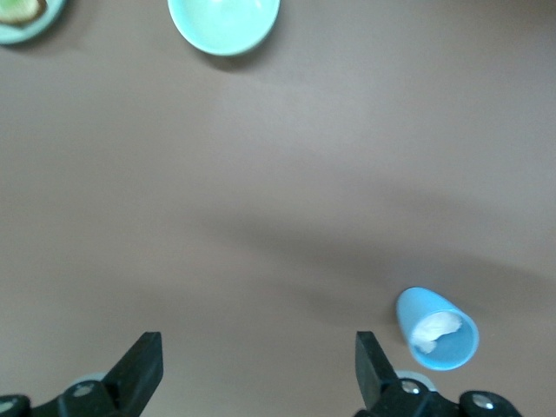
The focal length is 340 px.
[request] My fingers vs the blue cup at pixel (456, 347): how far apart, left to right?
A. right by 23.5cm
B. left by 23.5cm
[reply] A
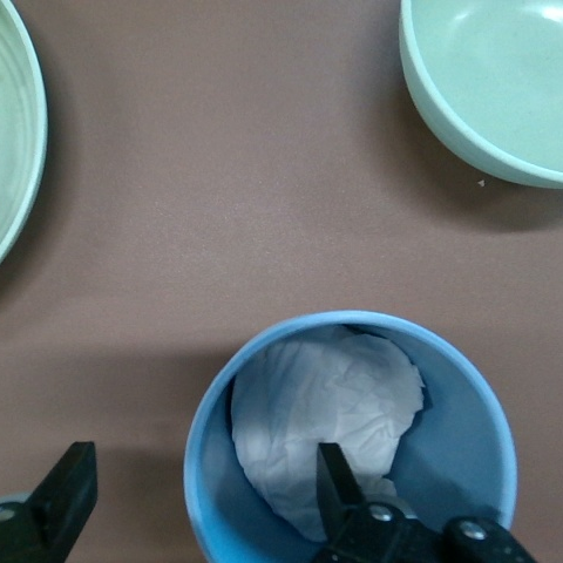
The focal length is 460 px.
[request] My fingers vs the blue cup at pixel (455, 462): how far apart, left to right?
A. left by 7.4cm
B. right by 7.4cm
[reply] B
